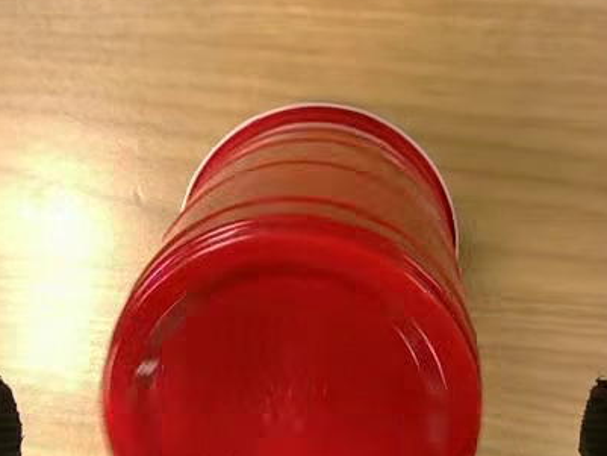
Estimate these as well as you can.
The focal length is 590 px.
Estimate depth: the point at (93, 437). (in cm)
22.8
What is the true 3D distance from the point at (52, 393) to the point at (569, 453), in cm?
19.4
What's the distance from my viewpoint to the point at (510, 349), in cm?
21.1
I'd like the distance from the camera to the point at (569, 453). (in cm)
21.8
